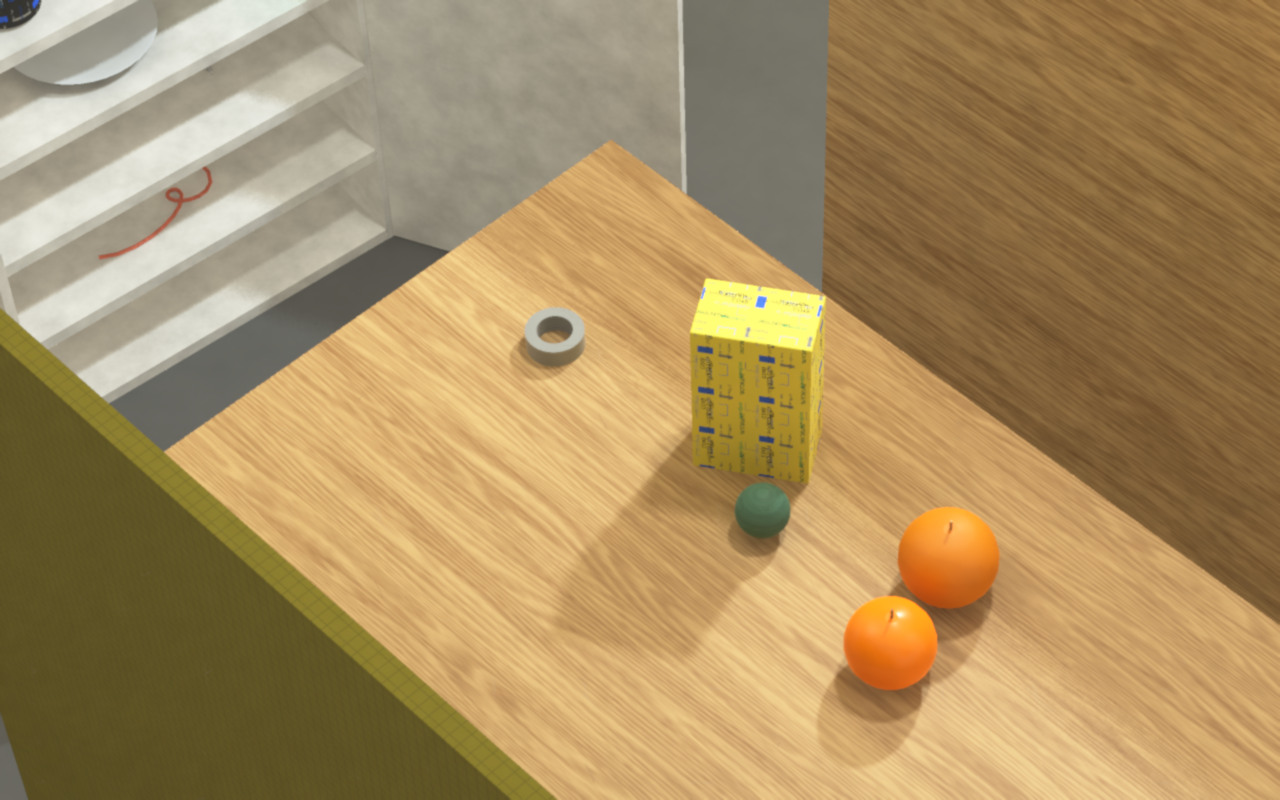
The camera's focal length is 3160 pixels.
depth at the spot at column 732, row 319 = 2.56 m
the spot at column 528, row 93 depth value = 3.84 m
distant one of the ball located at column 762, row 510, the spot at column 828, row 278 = the spot at column 828, row 278
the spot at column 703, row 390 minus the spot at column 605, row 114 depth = -1.22 m
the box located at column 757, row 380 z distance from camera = 2.58 m
